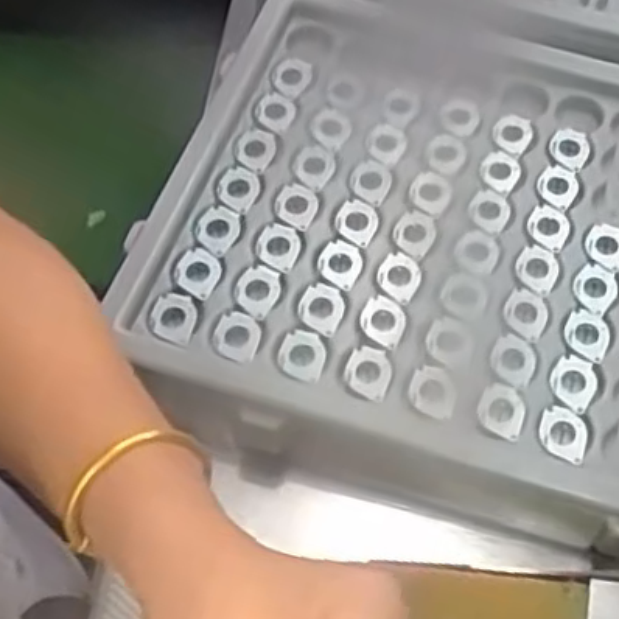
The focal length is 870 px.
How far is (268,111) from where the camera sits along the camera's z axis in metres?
0.547

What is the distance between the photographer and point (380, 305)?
0.478 m

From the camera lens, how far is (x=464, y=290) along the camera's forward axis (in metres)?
0.482

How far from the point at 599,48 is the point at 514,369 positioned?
23.4cm

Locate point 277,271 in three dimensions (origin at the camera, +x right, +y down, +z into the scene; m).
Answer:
(-0.016, -0.021, 0.495)

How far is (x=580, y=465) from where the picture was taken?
0.421 metres

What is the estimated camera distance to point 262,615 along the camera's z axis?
25.4cm

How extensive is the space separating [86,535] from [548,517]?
240 millimetres

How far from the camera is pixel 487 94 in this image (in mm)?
542

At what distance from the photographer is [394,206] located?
1.658 ft

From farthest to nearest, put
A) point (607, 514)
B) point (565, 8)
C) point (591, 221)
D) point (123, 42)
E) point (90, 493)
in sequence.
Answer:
point (123, 42)
point (565, 8)
point (591, 221)
point (607, 514)
point (90, 493)

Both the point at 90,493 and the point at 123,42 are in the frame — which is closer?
the point at 90,493

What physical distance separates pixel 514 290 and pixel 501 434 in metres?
0.088

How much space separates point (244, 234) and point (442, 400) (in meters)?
0.150

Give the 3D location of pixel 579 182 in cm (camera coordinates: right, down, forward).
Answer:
(16.2, -7.6, 50.7)

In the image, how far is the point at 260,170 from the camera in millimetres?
524

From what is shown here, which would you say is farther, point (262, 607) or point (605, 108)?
point (605, 108)

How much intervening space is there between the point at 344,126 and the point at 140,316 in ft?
0.553

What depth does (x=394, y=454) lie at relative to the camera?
44.2 cm

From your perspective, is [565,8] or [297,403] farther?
[565,8]

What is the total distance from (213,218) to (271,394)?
118mm

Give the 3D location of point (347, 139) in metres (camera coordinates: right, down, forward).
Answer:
(0.025, -0.103, 0.533)

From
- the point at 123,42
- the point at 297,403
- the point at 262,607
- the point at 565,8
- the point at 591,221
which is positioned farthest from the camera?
the point at 123,42
